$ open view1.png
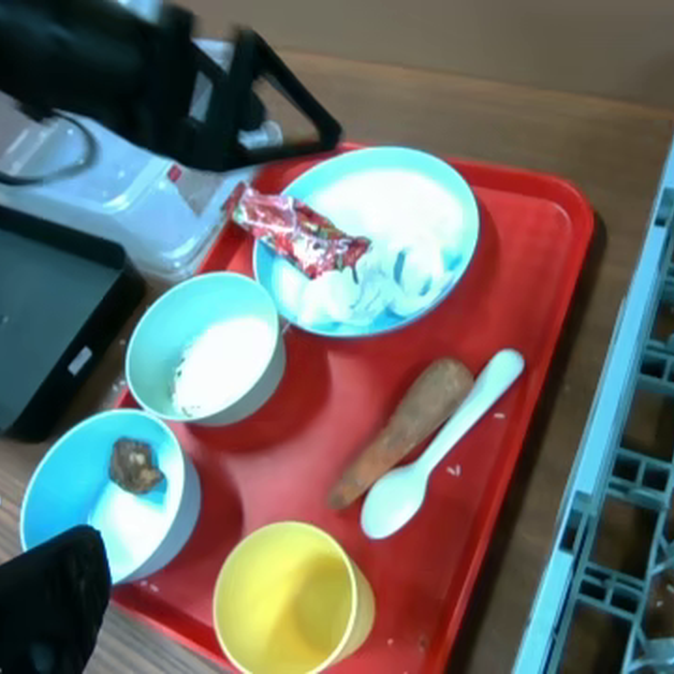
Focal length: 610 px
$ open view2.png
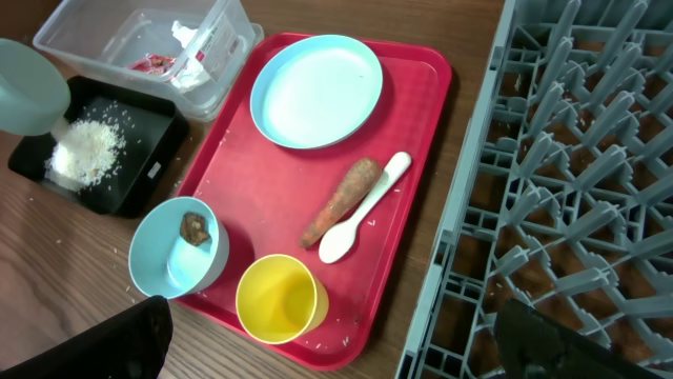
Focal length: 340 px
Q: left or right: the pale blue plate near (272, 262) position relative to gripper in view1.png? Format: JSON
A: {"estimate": "left"}
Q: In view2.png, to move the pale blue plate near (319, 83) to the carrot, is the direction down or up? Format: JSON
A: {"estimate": "down"}
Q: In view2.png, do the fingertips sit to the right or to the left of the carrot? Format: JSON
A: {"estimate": "left"}
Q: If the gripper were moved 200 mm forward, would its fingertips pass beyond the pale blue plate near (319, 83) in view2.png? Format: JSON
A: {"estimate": false}
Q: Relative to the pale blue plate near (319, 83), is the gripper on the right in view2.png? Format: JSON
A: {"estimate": true}
